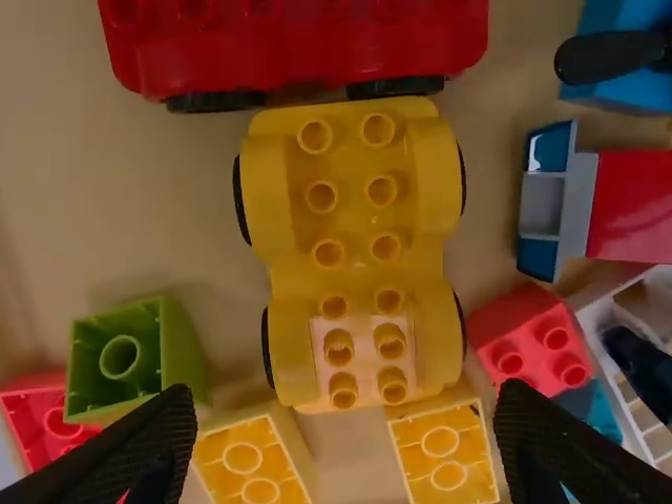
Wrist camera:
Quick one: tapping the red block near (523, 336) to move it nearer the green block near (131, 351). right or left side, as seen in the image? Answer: Right
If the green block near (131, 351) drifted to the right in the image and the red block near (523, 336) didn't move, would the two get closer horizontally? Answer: Yes
